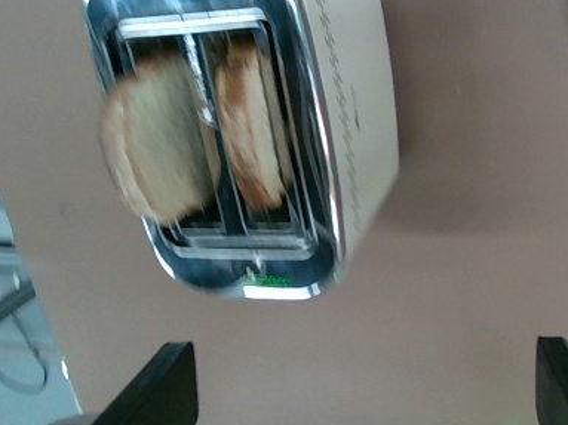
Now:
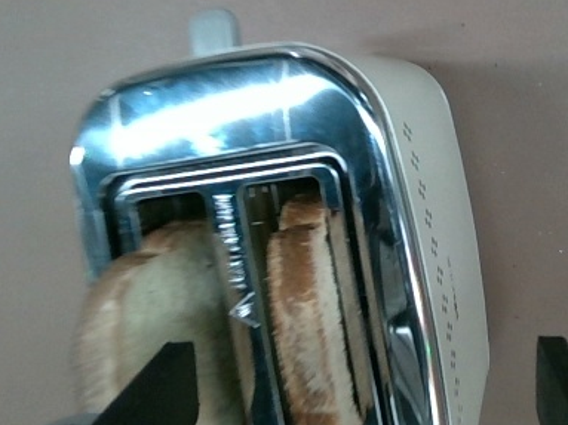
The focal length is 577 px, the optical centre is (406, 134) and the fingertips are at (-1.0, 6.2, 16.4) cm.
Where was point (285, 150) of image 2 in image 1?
[230, 11]
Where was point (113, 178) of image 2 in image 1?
[112, 20]
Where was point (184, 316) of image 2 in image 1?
[169, 119]
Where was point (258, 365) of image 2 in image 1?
[220, 153]
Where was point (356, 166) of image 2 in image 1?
[278, 25]
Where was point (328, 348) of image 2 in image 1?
[255, 140]
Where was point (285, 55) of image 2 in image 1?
out of view
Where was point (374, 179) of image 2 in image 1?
[290, 34]
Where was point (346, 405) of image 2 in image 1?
[272, 176]
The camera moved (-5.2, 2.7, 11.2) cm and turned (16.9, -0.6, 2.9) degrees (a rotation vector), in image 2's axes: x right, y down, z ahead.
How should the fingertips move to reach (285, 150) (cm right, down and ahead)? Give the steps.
Match in image 1: (230, 11)
Lens distortion: small
Without the rotation = (230, 11) rotated by (-16.9, 0.6, -2.9) degrees = (238, 192)
Disparity in x = 238 - 285 = -47 px
Pixels from centre = 238 - 406 = -168 px
Depth = (focal length * move right - pixels from centre * move ahead) / disparity = (577 * (-5.2) - (-168) * 11.2) / (-47) = (-3000.4 - (-1881.6)) / (-47) = -1118.8 / (-47) = 23.8 cm
Right of the camera = (x - centre x) * depth / focal length = (285 - 406) * 23.8 / 577 = -5.0 cm
Down from the camera = (y - centre y) * depth / focal length = (150 - 134) * 23.8 / 577 = 0.7 cm
From the fingertips = (right, down, depth) - fingertips = (-5.0, 0.7, 23.8) - (-1.0, 6.2, 16.4) = (-4.0, -5.5, 7.4) cm
Between the fingers? no
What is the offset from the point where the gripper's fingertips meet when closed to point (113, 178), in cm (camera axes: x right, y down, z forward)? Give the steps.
Match in image 1: (112, 20)
Lens distortion: small
Without the rotation = (112, 20) rotated by (-16.9, 0.6, -2.9) degrees = (122, 207)
Disparity in y = 207 - 178 = 29 px
Pixels from centre = 207 - 134 = 73 px
Depth = (focal length * move down - pixels from centre * move ahead) / disparity = (577 * 2.7 - 73 * 11.2) / 29 = (1557.9 - 817.6) / 29 = 740.3 / 29 = 25.5 cm
Right of the camera = (x - centre x) * depth / focal length = (113 - 406) * 25.5 / 577 = -12.9 cm
Down from the camera = (y - centre y) * depth / focal length = (178 - 134) * 25.5 / 577 = 1.9 cm
From the fingertips = (right, down, depth) - fingertips = (-12.9, 1.9, 25.5) - (-1.0, 6.2, 16.4) = (-11.9, -4.3, 9.1) cm
Between the fingers? no
